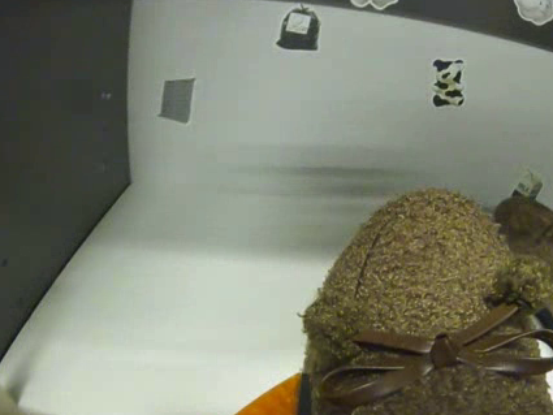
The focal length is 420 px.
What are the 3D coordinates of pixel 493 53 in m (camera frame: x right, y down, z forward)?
(0.192, -0.158, 0.314)

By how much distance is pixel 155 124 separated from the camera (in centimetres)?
36.9

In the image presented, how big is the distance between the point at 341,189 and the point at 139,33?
0.821ft

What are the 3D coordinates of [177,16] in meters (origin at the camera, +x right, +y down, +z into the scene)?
(-0.089, -0.184, 0.316)

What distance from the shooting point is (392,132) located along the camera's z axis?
0.362 m

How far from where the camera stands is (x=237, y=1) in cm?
30.8

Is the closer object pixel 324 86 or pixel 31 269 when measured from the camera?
pixel 31 269

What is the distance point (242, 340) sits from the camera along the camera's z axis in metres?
0.245

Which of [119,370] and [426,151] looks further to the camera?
[426,151]

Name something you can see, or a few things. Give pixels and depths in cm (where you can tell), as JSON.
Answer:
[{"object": "fuzzy brown bow-trimmed slipper", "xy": [432, 324]}, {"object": "white shoe cabinet", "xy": [165, 337], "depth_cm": 24.1}]

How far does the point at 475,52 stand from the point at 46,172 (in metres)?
0.357

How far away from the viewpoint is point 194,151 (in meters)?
0.384

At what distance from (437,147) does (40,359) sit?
37.4cm

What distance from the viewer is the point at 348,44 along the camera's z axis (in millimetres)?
322

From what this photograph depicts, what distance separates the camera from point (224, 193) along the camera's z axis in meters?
0.406

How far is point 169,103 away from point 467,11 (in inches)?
11.08

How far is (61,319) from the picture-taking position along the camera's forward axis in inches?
9.26
